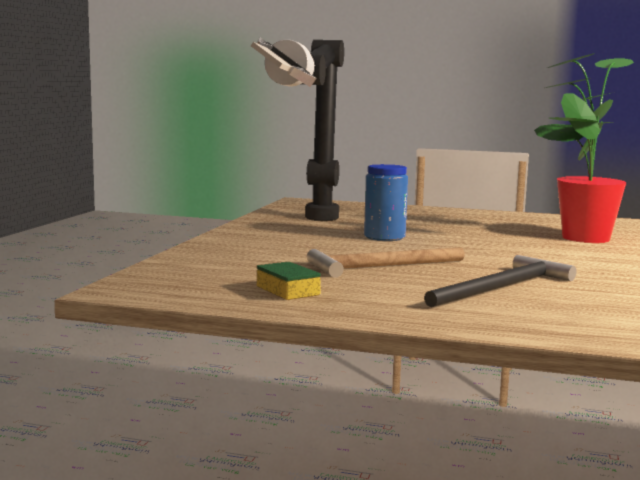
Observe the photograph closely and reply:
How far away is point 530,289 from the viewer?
53.29 inches

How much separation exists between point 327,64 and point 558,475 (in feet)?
4.583

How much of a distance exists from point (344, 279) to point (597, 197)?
25.01 inches

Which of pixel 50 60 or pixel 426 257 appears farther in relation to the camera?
pixel 50 60

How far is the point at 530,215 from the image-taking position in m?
2.079

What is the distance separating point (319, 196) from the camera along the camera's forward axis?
1.935 meters

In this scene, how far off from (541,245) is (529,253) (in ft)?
0.306

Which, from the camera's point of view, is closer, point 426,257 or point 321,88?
point 426,257

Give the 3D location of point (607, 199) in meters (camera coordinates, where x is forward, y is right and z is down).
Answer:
(1.713, 0.591, -0.083)

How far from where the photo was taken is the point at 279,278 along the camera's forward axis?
1269 millimetres

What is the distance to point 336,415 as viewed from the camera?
2801 mm

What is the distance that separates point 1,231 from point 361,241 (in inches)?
175.14

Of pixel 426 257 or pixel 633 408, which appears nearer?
pixel 426 257

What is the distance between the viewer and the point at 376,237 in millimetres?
1714

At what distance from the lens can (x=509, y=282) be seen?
4.455ft

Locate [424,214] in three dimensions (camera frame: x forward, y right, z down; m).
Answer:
(2.058, 0.258, -0.063)

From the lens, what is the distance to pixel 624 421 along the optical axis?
2804 millimetres
